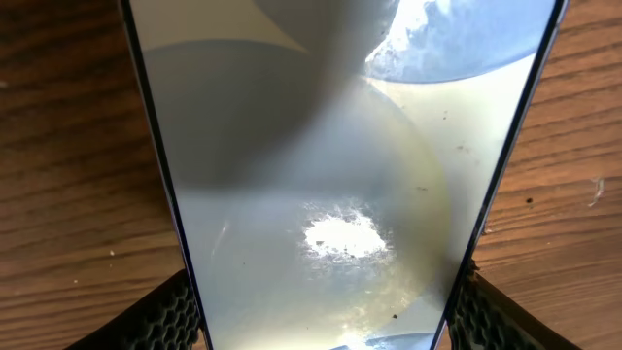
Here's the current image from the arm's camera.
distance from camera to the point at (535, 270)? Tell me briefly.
Approximately 6.3 inches.
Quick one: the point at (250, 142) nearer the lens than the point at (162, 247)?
yes
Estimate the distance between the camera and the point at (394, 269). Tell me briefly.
3.2 inches from the camera.
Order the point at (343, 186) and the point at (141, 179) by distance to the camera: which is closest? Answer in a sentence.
The point at (343, 186) is nearer.
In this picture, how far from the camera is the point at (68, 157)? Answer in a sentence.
Its depth is about 3.3 inches.
